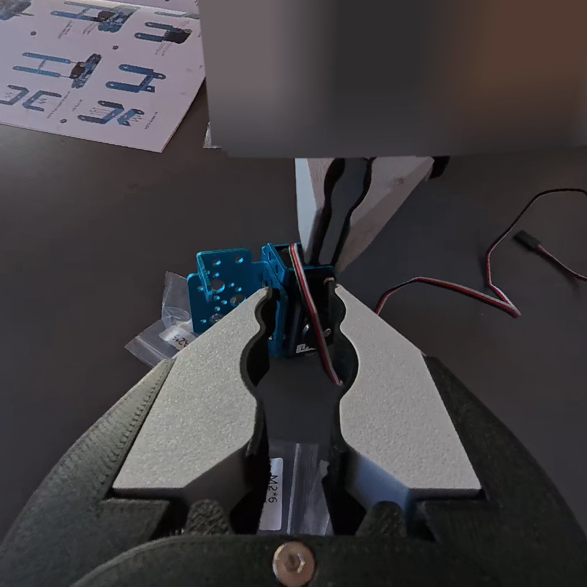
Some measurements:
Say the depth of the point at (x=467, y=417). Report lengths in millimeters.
74

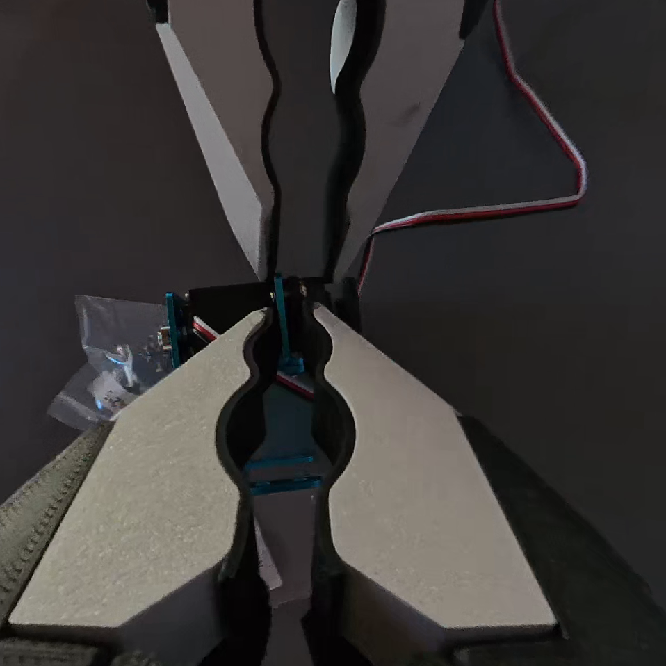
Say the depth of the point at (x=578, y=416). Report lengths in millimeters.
186

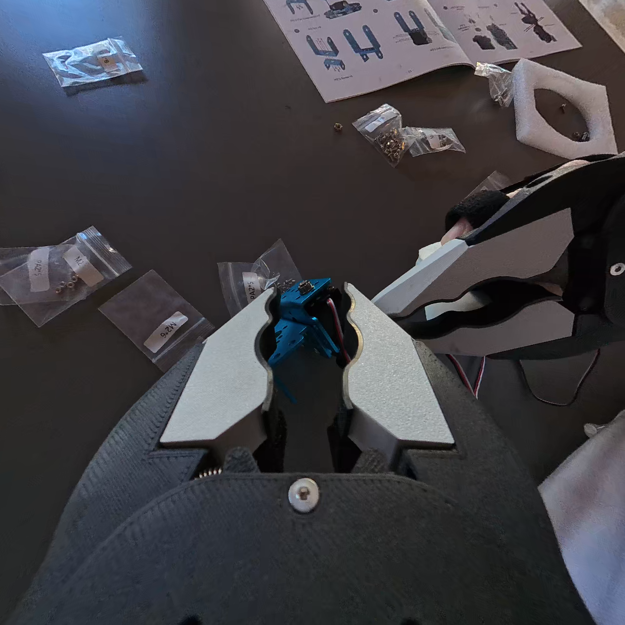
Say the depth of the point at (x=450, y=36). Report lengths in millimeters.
304

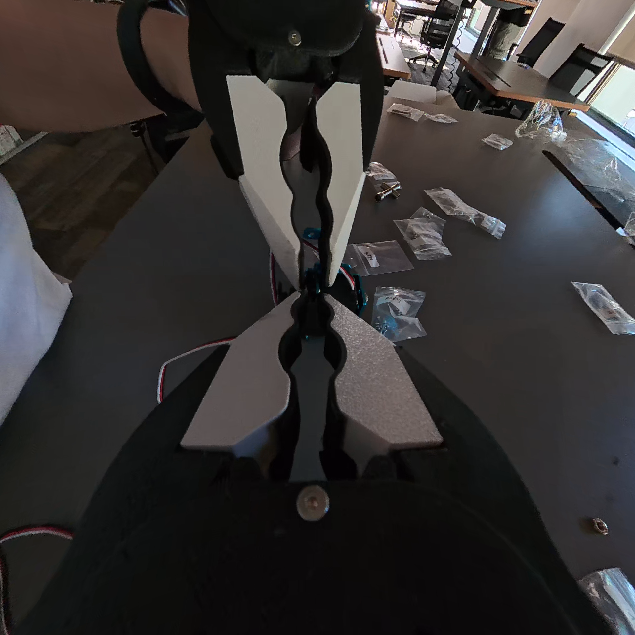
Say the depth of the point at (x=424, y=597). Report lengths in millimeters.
40

